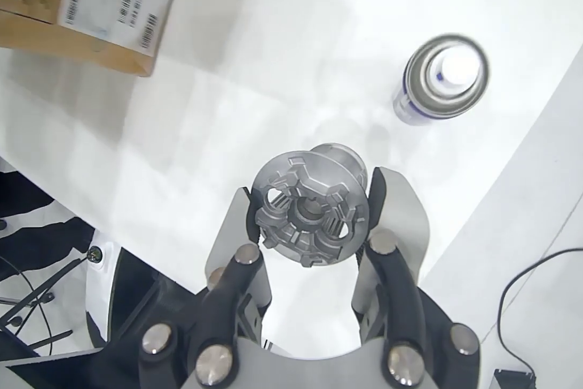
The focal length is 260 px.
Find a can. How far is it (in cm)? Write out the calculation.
Position in the image: (444, 82)
Opposite edges: (430, 121), (461, 35)
Size in the image = √((461 − 430)² + (121 − 35)²) = 91 px
Actual size ≈ 4.5 cm
Distance = focal length × actual size ÷ size in the image = 260 × 4.5 ÷ 91 = 12.9 cm
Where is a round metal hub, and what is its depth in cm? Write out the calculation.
Position in the image: (312, 215)
Opposite edges: (306, 151), (319, 264)
Size in the image = √((319 − 306)² + (264 − 151)²) = 114 px
Actual size ≈ 5.1 cm
Distance = focal length × actual size ÷ size in the image = 260 × 5.1 ÷ 114 = 11.6 cm
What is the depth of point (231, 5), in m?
0.250
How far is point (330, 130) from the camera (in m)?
0.251
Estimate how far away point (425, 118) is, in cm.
23.0
